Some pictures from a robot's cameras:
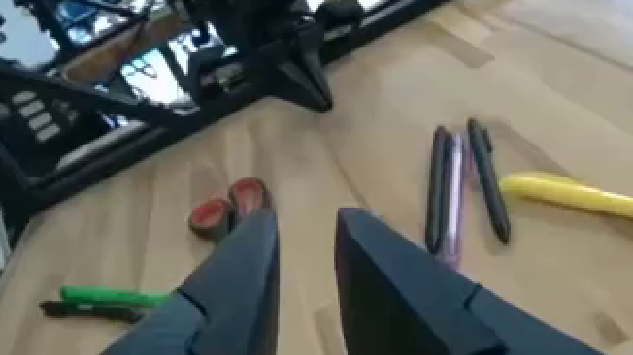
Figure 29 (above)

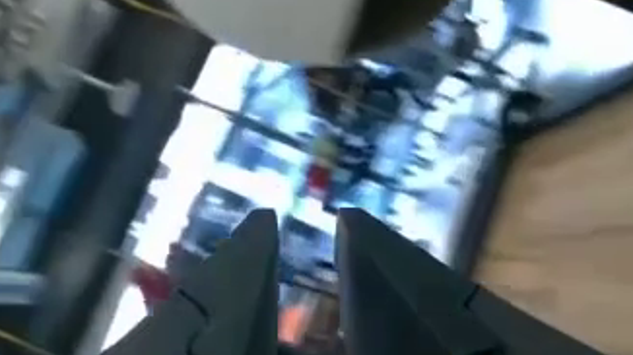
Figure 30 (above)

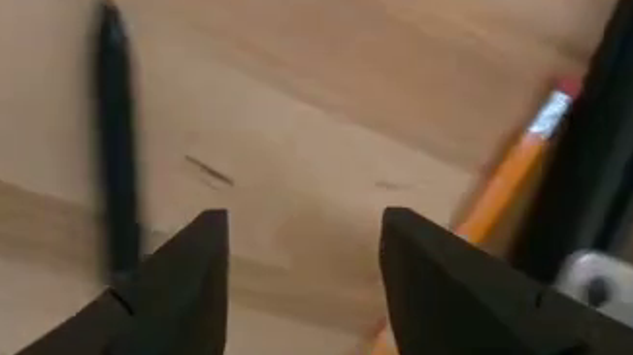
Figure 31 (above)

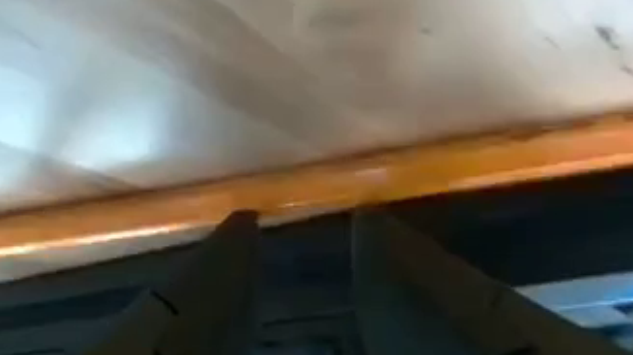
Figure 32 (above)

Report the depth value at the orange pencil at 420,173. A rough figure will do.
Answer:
4 inches
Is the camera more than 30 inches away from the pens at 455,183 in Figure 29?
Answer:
Nope
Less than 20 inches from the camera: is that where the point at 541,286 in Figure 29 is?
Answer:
Yep
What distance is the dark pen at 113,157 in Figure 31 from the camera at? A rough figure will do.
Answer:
6 inches
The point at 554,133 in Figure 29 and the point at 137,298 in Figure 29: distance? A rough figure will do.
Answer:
13 inches
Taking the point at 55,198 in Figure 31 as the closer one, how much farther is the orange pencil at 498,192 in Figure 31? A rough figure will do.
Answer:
2 inches
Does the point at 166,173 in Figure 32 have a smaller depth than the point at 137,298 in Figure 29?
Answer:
Yep
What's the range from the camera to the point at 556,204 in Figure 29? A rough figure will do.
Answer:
15 inches
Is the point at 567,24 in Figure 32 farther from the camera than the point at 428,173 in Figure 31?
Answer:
Nope
